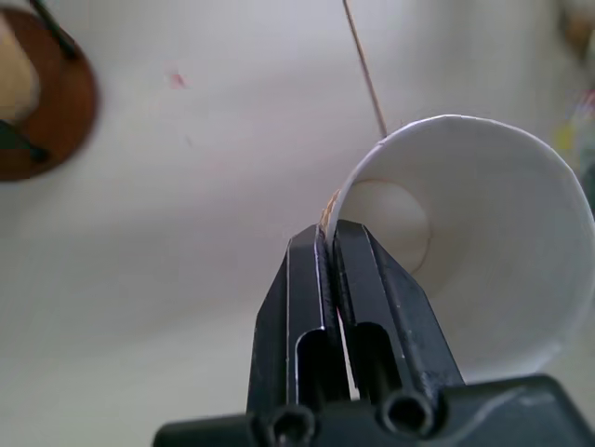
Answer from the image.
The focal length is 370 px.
* **the spot at column 304, row 304 depth from viewpoint (cm):** 6.5
* **distance from camera to the spot at column 422, row 194 (cm):** 13.6
* **the spot at column 578, row 302 range from camera (cm):** 8.6
* **3D distance between the spot at column 521, row 345 and the spot at column 422, row 242 (cm):** 5.8
* **camera-nearest of the spot at column 422, row 242 and the spot at column 358, row 302:** spot at column 358, row 302
* **distance from camera to the spot at column 521, row 345 (cm):** 9.2
* **straight-line distance the spot at column 304, row 304 to the spot at column 578, row 302 (cm):** 6.9
* **the spot at column 379, row 300 z distance from camera (cm):** 6.4
